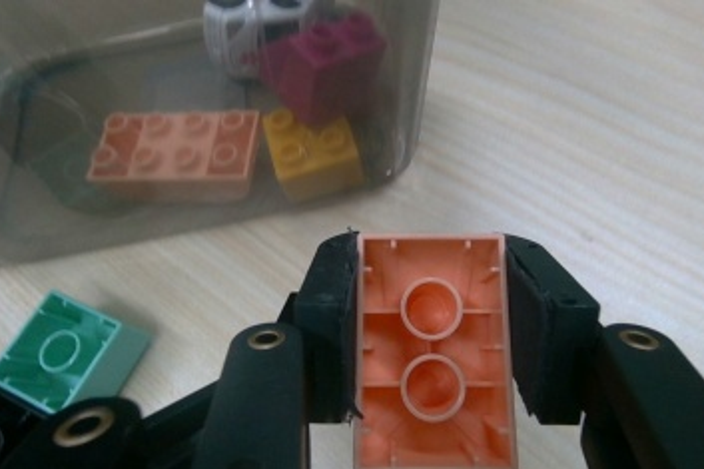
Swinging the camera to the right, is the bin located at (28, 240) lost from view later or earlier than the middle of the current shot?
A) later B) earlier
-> B)
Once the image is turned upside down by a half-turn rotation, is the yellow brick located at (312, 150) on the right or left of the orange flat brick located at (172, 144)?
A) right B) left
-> B)
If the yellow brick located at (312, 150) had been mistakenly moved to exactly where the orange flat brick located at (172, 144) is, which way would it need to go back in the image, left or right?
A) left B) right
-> B)
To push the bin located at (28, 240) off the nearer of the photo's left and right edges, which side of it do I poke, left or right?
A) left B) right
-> B)
